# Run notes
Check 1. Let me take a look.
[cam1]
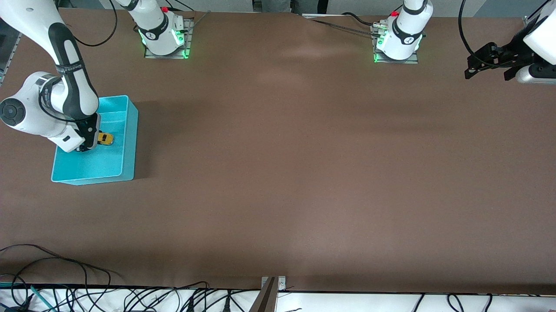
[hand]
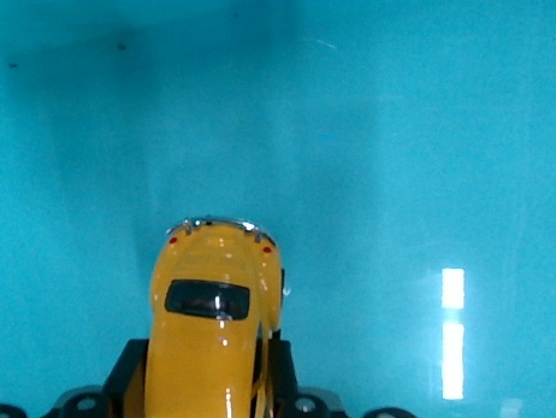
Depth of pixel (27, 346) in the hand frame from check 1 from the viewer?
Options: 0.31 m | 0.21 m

0.21 m

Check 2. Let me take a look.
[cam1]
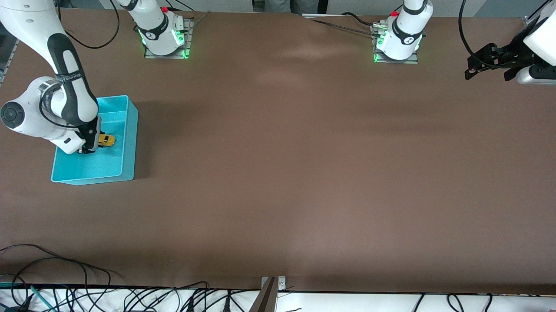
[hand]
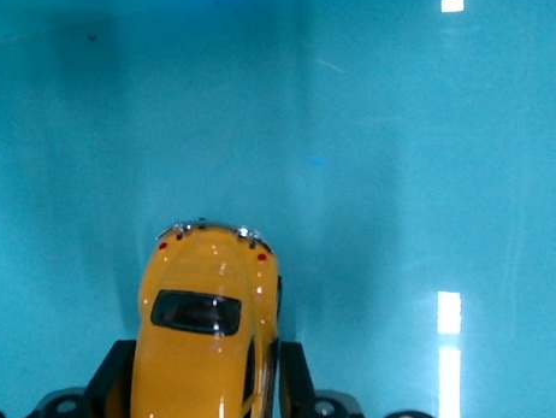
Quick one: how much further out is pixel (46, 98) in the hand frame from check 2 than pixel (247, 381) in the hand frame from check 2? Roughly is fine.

0.02 m.

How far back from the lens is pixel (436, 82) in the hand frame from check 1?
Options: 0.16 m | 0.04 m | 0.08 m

0.16 m

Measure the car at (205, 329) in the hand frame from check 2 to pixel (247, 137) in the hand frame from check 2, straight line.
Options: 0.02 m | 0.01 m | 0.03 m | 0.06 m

0.06 m

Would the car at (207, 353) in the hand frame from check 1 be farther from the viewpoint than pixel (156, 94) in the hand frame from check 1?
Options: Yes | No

No

